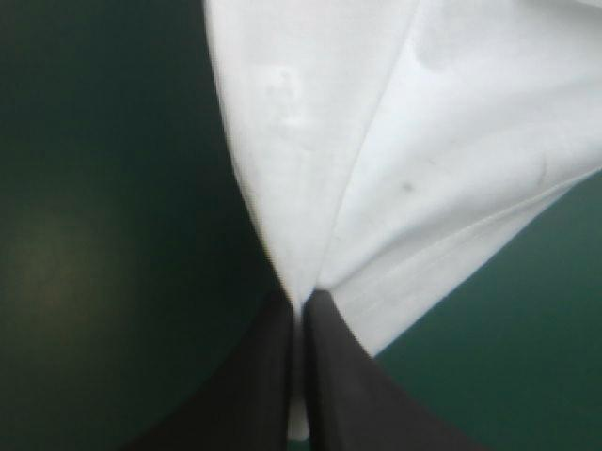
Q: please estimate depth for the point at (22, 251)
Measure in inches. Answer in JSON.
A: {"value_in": 6.8}
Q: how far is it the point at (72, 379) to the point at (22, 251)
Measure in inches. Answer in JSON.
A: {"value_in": 2.0}
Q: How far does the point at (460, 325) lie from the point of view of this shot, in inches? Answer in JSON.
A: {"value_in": 7.4}
